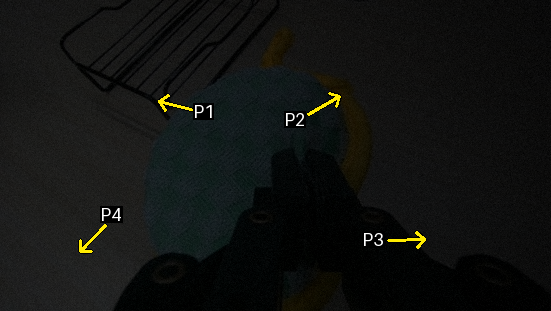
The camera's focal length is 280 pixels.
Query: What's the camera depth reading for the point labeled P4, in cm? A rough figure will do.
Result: The point labeled P4 sits about 22 cm away.
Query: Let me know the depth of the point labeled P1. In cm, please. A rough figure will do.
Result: About 28 cm.
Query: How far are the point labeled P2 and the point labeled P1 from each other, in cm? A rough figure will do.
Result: Best guess: 19 cm.
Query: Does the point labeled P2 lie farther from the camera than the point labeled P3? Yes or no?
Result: No.
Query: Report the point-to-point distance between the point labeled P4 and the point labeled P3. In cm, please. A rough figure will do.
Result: It's about 26 cm.
